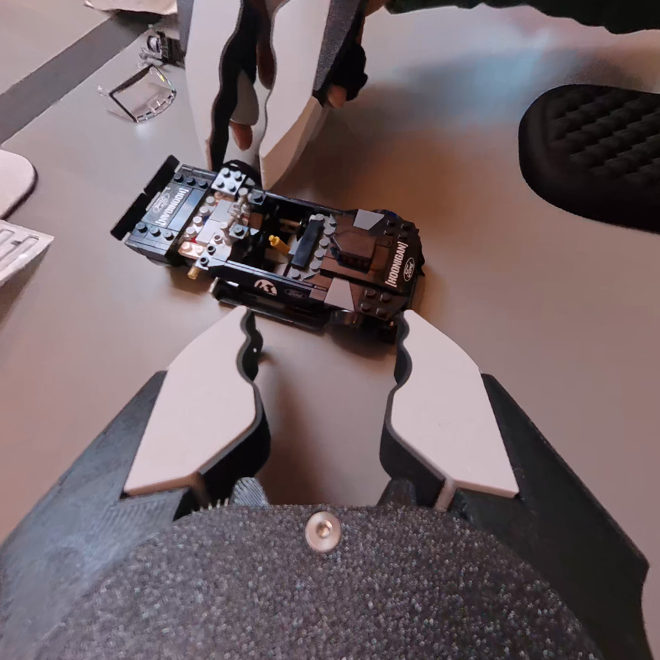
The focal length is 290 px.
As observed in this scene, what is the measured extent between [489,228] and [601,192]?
2.91 inches

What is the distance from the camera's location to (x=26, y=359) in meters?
0.156

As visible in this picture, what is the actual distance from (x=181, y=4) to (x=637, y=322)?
30.8cm

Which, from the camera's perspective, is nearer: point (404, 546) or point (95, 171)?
point (404, 546)

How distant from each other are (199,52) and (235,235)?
0.337ft

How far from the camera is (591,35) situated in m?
0.297

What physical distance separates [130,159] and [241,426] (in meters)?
0.246

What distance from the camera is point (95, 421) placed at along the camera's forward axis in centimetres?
14.5

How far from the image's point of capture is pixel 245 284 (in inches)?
6.09

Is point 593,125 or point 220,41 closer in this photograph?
point 220,41

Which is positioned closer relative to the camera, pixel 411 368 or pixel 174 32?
pixel 411 368

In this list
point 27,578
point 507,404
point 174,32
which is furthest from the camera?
point 174,32

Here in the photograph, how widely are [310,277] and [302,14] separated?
0.126 meters

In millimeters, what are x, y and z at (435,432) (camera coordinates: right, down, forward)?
(26, 25, 71)

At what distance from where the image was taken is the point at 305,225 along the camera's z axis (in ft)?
0.561

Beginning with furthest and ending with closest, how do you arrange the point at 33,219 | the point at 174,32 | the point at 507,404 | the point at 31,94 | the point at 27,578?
the point at 174,32 > the point at 31,94 > the point at 33,219 > the point at 507,404 > the point at 27,578

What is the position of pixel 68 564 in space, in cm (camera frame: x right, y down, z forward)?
(-4.3, 3.9, 4.7)

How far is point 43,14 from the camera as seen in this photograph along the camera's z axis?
0.293 metres

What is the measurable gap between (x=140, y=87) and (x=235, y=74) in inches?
5.84

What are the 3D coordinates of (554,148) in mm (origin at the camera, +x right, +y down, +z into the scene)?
(157, -127, 204)

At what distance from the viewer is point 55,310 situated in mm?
168

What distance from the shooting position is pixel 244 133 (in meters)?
0.199

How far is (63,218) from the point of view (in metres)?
0.194
